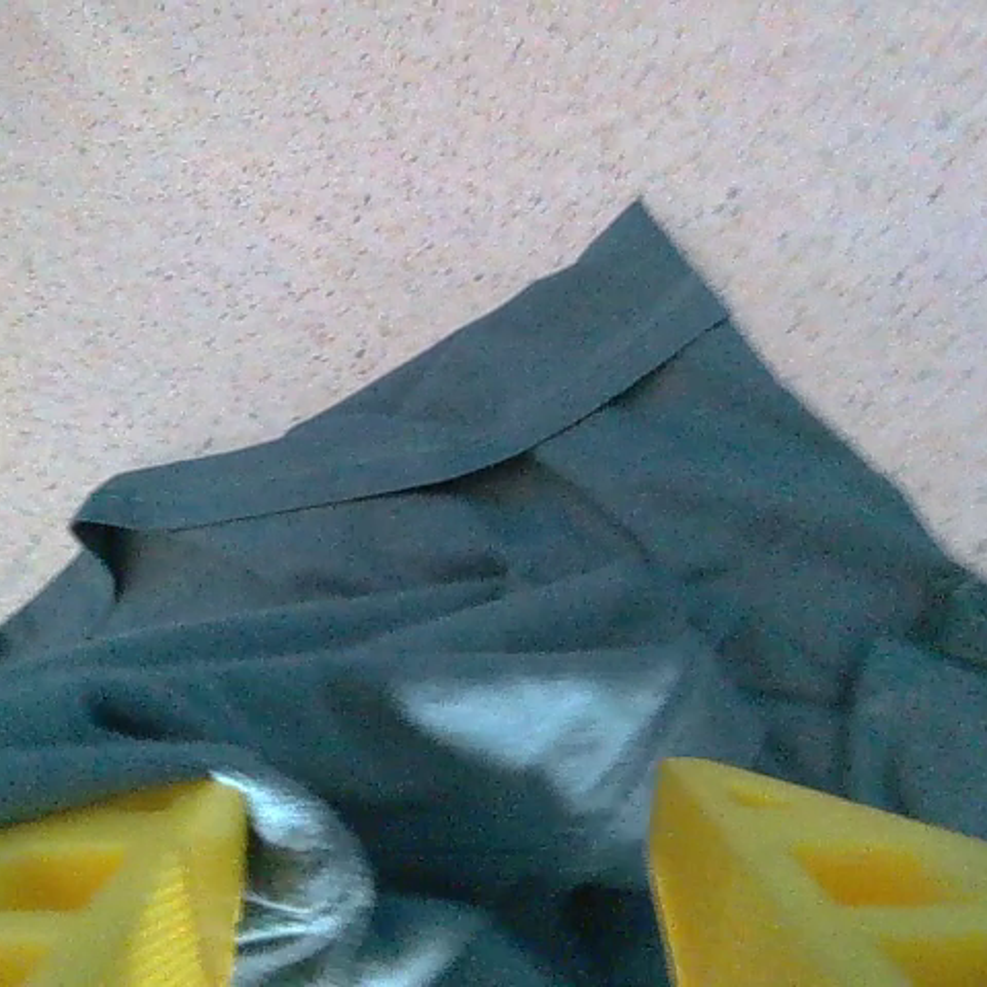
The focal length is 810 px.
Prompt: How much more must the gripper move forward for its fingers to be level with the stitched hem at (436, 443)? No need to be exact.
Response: Estimated 0.22 metres.

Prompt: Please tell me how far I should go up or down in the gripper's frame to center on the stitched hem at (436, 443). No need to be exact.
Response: Move 0.05 metres down.

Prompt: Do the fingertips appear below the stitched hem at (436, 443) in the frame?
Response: Yes.

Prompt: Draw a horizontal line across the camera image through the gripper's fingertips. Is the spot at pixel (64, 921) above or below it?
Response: In the camera image, the spot at pixel (64, 921) is below the gripper's fingertips.

